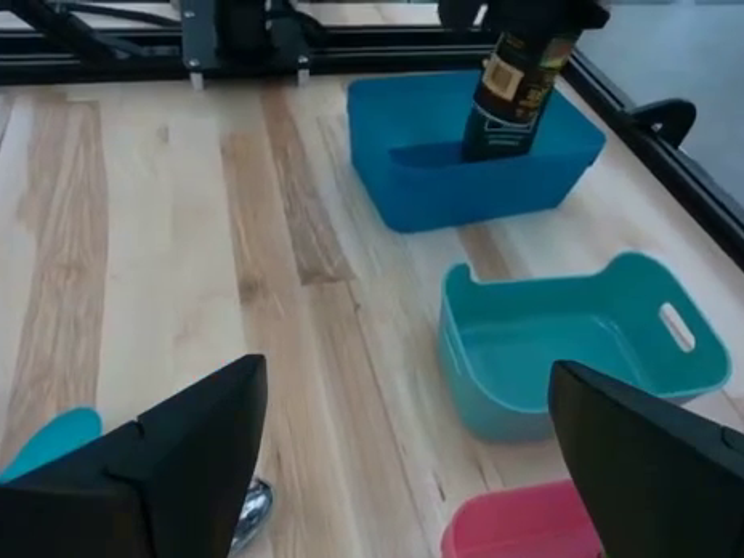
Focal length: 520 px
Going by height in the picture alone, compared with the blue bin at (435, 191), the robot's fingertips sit lower.
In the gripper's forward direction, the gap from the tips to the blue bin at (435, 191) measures 27.6 centimetres.
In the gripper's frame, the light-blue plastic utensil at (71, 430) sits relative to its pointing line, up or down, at 10.8 centimetres down.
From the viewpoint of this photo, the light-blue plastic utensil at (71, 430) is 27.0 centimetres away.
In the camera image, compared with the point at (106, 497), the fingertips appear higher.
